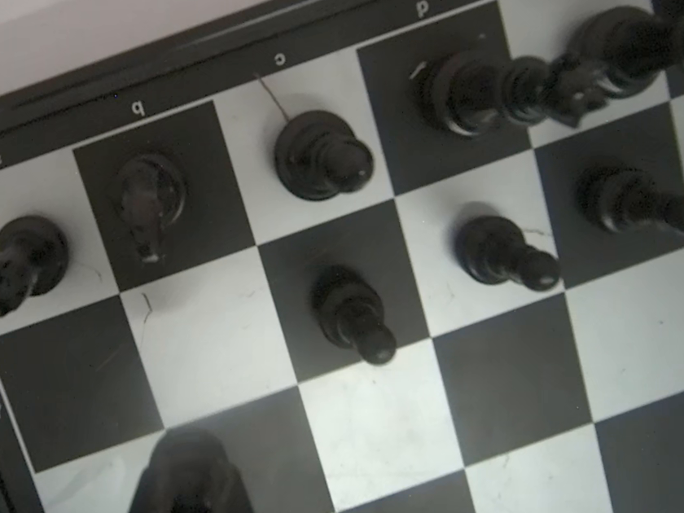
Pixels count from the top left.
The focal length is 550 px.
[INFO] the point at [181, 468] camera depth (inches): 4
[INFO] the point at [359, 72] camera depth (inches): 5
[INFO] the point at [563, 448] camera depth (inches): 7
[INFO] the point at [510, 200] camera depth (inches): 6
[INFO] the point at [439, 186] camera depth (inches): 6
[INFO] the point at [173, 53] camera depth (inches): 5
